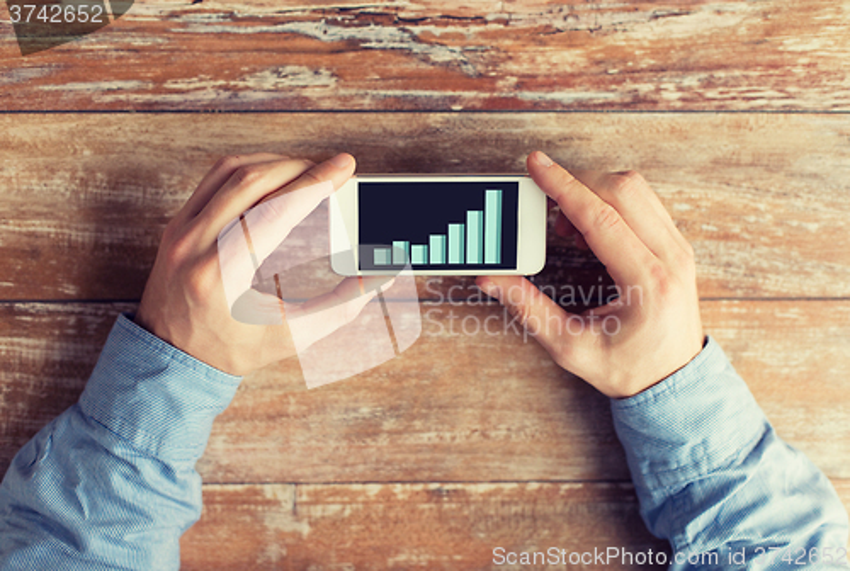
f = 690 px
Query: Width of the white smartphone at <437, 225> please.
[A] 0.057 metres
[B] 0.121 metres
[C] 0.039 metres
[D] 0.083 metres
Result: A
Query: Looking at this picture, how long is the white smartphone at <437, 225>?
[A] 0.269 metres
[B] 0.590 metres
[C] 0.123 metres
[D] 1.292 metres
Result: C
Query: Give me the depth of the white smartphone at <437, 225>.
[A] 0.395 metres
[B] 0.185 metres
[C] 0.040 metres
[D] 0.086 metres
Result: A
